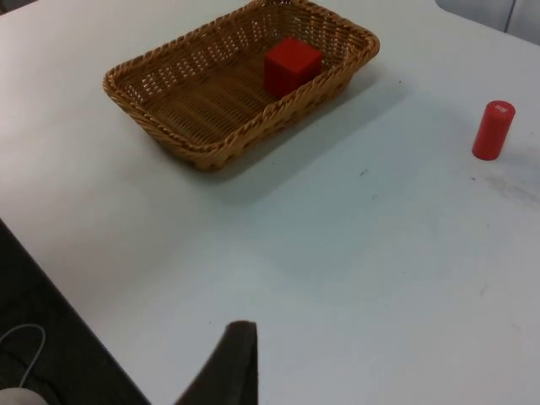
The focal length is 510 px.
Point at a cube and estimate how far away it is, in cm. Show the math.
Location: (291, 64)
Opposite edges: (264, 81), (315, 48)
Apparent size = √((315 - 264)² + (81 - 48)²) = 61 px
Real size ≈ 7.0 cm
Depth = focal length · real size / apparent size = 510 · 7.0 / 61 = 58.5 cm
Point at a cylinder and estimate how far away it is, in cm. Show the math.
Location: (494, 130)
Opposite edges: (484, 159), (503, 101)
Apparent size = √((503 - 484)² + (159 - 101)²) = 61 px
Real size ≈ 6.4 cm
Depth = focal length · real size / apparent size = 510 · 6.4 / 61 = 53.5 cm
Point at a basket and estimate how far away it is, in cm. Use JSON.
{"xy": [195, 152], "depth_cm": 50.6}
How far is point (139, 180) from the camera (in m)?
0.565
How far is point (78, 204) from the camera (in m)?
0.546
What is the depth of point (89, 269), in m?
0.489
